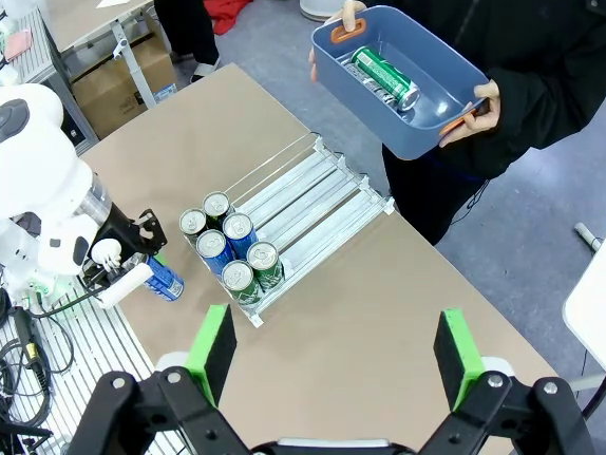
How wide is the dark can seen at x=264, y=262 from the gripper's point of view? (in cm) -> Just about 4.7 cm.
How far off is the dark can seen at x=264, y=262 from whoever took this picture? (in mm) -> That's 610 mm.
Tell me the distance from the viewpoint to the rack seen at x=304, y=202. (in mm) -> The depth is 821 mm.
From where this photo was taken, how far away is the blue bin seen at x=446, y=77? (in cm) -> 64.7 cm, roughly.
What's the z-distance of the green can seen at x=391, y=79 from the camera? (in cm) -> I'd estimate 64.1 cm.
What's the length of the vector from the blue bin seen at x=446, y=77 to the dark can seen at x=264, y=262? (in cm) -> ~46.2 cm
